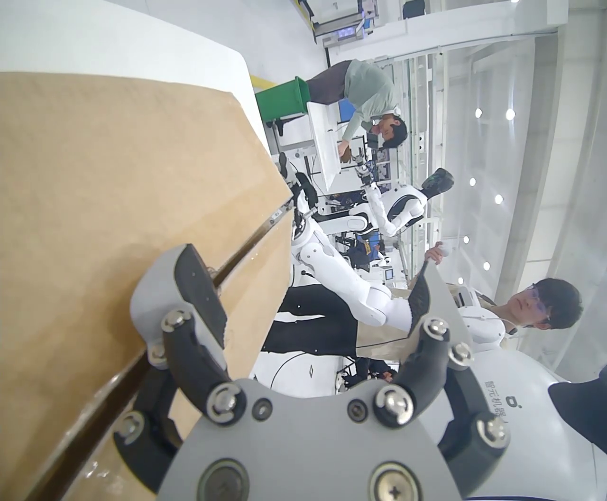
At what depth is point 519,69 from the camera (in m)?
3.454

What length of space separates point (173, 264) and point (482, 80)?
6512 millimetres

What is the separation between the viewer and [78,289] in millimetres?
77

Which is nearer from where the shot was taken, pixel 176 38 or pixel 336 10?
pixel 176 38

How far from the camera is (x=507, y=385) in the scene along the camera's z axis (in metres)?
0.379

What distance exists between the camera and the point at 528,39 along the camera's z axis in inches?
119.62

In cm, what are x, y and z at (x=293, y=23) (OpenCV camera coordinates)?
(-24.7, -329.2, 309.7)

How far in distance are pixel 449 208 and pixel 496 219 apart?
3.594 ft

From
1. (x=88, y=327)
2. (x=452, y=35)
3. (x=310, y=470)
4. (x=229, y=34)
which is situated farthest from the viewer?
(x=452, y=35)

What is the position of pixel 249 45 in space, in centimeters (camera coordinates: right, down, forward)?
(-54.4, -183.0, 192.4)

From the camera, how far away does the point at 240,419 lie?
53 mm

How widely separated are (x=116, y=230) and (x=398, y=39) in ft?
19.185

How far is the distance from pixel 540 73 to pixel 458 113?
178.1 cm

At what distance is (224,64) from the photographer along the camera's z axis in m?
0.475

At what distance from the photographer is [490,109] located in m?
4.334

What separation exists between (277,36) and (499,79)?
4.258 meters

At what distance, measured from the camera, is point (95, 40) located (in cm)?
22.5

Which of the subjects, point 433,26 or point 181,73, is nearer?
point 181,73

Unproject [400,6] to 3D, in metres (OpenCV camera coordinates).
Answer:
(1.751, -4.712, 3.985)

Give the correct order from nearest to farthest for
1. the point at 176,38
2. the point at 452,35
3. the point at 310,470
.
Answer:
the point at 310,470, the point at 176,38, the point at 452,35

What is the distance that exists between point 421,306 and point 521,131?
5.727m

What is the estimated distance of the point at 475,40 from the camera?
3405mm

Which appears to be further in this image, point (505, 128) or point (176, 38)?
point (505, 128)
